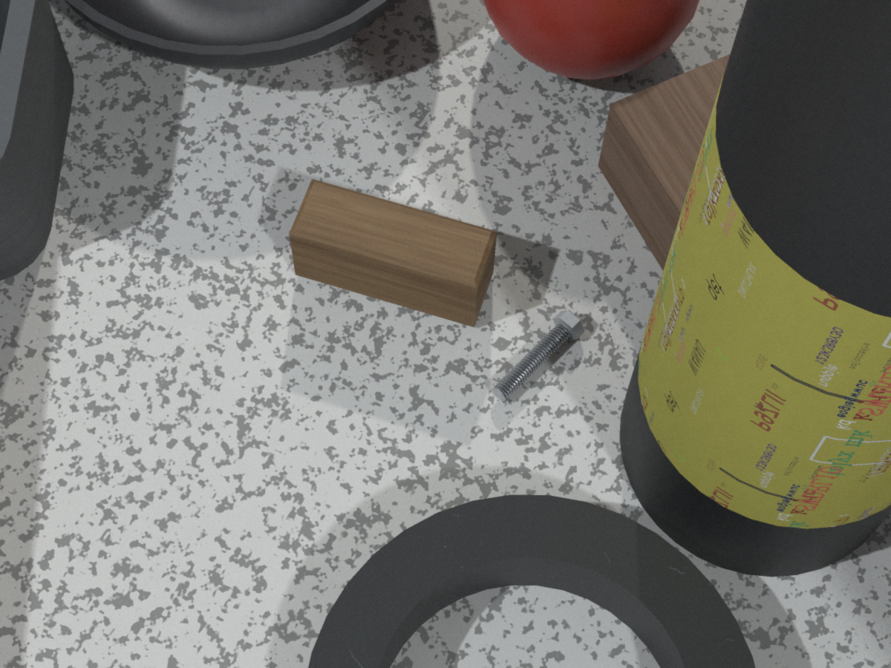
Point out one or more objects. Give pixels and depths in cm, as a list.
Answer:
- bolt (540, 352): 42.2 cm

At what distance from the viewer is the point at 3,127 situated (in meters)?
0.400

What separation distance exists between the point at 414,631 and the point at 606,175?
0.477 feet

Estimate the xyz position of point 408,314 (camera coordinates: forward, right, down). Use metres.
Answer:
(0.433, -0.010, -0.005)

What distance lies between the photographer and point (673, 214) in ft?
1.363

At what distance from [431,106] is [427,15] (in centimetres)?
3.3

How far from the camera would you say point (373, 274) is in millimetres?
420

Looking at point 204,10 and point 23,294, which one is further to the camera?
point 204,10

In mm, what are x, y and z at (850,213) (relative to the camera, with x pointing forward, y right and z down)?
(247, 65, -19)

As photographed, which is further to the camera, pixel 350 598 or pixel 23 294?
pixel 23 294

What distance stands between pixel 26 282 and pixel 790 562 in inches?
8.73

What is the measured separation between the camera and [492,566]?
0.382 metres

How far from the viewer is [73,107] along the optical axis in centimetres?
46.1

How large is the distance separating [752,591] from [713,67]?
0.144 metres

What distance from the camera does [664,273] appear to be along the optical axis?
34.5 cm

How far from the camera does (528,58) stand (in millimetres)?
448

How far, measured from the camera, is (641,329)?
0.432 m

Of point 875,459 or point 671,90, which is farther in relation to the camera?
point 671,90
